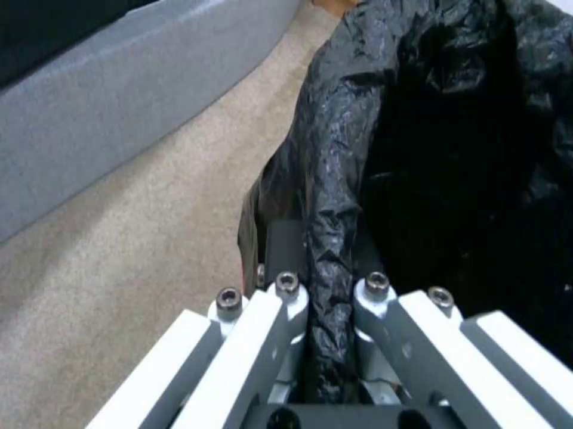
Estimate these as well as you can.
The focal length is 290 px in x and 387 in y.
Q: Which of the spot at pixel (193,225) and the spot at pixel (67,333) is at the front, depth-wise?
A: The spot at pixel (67,333).
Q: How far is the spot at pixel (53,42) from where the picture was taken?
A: 341 millimeters.
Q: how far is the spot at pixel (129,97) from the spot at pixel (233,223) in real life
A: 233 millimeters.
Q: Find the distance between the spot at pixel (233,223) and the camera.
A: 533 millimeters.
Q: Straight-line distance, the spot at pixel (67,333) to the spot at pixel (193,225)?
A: 211 millimeters.
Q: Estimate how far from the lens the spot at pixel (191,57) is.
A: 537 millimeters.
